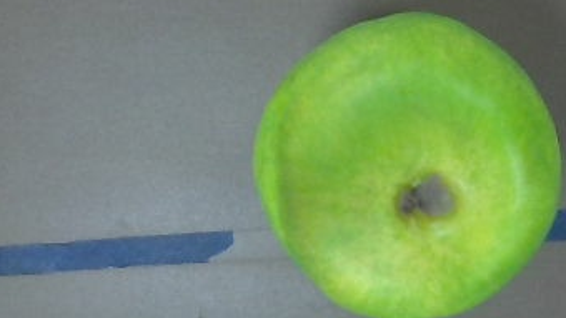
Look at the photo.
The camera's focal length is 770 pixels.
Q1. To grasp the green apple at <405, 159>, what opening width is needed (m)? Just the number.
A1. 0.08

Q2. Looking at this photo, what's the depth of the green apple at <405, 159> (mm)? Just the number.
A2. 184

